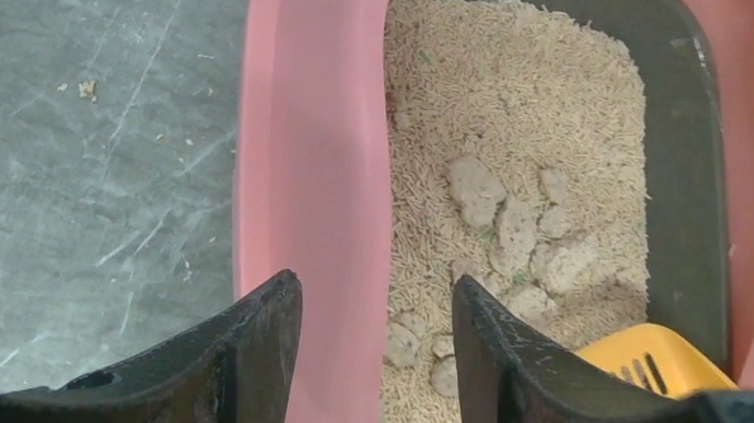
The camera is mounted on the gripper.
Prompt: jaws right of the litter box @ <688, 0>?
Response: No.

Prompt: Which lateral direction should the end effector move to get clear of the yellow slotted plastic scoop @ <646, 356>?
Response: left

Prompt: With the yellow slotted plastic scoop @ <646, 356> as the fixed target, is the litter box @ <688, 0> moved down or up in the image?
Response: down

